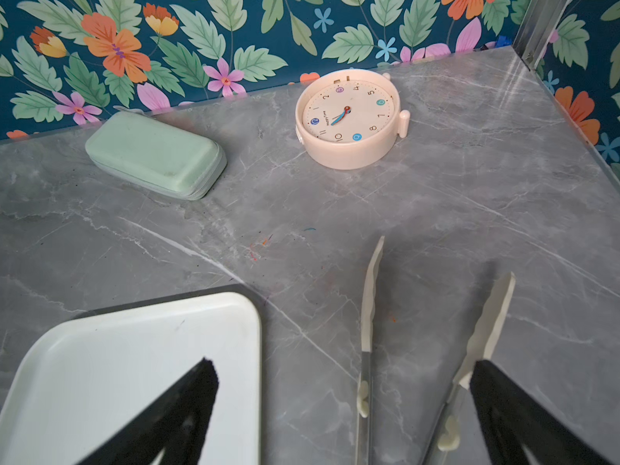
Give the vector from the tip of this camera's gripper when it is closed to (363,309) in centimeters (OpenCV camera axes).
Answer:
(3.4, 1.0, 11.5)

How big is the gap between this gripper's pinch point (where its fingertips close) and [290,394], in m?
0.147

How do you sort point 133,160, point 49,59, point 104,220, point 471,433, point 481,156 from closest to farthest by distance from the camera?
1. point 471,433
2. point 481,156
3. point 133,160
4. point 104,220
5. point 49,59

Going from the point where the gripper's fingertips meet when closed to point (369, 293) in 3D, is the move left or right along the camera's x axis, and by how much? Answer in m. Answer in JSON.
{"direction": "right", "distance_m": 0.038}

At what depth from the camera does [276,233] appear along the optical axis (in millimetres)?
289

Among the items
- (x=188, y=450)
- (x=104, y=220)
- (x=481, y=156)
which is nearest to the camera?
(x=188, y=450)

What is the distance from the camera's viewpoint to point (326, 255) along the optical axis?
264mm

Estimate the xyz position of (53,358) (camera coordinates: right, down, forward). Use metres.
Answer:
(-0.235, 0.109, 0.278)

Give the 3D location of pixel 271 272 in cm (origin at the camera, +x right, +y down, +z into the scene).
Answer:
(-3.7, 3.7, 27.0)

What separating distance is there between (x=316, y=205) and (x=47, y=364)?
0.286m

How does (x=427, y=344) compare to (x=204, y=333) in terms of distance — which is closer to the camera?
(x=427, y=344)

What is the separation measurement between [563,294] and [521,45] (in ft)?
1.220

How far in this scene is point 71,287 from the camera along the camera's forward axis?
316mm

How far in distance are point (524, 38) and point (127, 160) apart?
22.24 inches

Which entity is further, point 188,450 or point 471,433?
point 188,450

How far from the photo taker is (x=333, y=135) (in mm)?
294

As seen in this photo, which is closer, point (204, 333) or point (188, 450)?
point (188, 450)

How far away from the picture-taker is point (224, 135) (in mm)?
375

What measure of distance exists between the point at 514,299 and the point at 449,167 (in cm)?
14.3

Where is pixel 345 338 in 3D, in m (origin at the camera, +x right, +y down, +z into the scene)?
(0.032, 0.086, 0.227)

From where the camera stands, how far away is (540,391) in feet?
0.581

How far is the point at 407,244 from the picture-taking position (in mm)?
250

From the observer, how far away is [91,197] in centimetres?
37.4

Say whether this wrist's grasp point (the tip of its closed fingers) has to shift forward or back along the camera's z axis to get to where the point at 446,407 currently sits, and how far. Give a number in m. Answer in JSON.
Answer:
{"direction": "back", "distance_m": 0.020}

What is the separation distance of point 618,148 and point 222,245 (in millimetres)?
478

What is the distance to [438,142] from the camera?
29.3 centimetres

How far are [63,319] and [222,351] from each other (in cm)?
18.0
